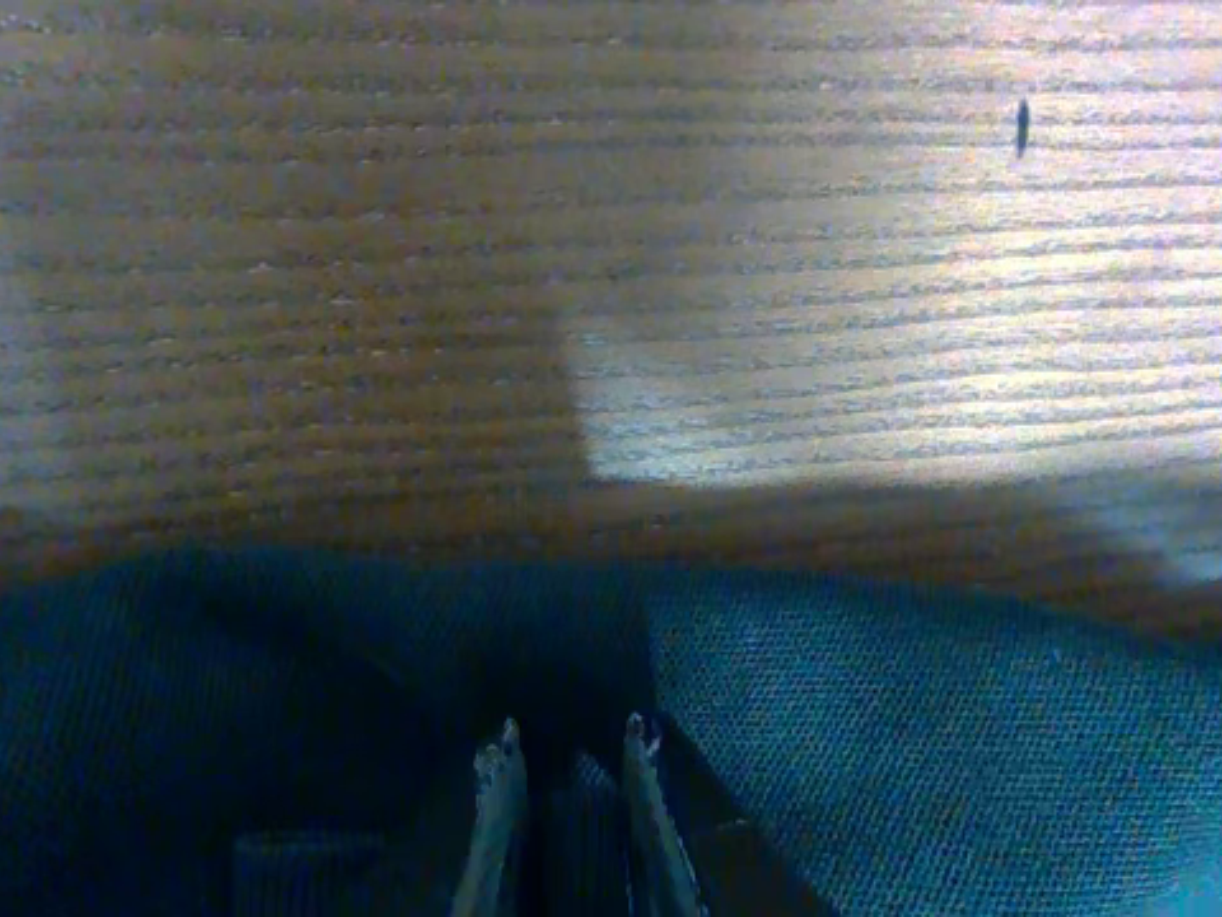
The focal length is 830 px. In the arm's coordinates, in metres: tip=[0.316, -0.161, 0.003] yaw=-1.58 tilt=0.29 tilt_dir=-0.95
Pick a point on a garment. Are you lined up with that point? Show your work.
Garment: pixel (67, 750)
Going straight down, the gripper lands at: (566, 752)
Error right in the picture ~ -0.052 m
Error up in the picture ~ 0.006 m
Picture right, in the arm's axes = (cos(yaw), sin(yaw)) = (cos(-1.58), sin(-1.58)) = (-0.009, -1.000)
Picture up, in the arm's axes = (-sin(yaw), cos(yaw)) = (1.000, -0.009)
Move = error right * picture right + error up * picture up = -0.052 * (-0.009, -1.000) + 0.006 * (1.000, -0.009) = (0.006, 0.052) m
New position = tip + move = (0.316, -0.161) + (0.006, 0.052) = (0.322, -0.109) m
Length of the move = sqrt(0.006**2 + 0.052**2) = 0.052 m
Lined up (within 0.02 m)? 0.052 >= 0.02, so no
